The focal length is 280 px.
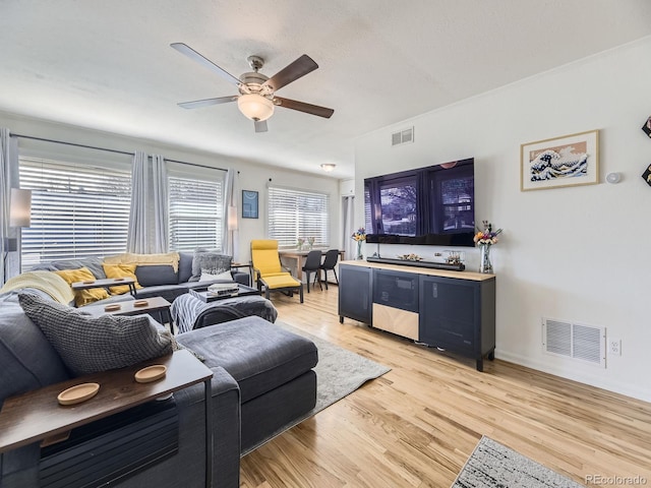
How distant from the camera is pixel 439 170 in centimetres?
297

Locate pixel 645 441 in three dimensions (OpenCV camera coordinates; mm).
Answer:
(1869, 1156, 1646)

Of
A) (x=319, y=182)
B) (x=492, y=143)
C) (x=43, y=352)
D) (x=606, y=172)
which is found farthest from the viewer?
(x=319, y=182)

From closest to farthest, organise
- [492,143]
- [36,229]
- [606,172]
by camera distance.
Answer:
[606,172]
[492,143]
[36,229]

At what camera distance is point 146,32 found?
6.28 feet

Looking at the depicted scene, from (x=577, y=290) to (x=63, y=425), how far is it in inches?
125

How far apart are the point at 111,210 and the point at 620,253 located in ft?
18.5

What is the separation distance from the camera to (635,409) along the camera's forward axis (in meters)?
1.94

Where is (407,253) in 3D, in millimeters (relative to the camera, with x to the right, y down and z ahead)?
(1015, 120, 3492)

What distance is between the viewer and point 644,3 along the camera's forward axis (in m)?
1.68

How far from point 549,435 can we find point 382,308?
1726mm

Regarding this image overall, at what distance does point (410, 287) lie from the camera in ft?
9.76

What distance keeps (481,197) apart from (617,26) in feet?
4.66

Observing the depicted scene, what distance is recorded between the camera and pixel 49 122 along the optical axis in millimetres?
3520

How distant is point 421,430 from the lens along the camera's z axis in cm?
175

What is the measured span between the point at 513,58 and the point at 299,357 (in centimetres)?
275

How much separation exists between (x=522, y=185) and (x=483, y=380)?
1.76 m

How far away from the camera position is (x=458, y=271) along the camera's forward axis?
283cm

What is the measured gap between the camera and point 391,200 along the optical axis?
3.49 m

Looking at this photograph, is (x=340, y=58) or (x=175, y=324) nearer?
(x=340, y=58)

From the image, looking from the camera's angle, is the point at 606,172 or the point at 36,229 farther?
the point at 36,229

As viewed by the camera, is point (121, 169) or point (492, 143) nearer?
point (492, 143)

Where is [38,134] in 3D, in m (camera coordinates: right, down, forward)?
(-3.54, -1.35, 3.47)
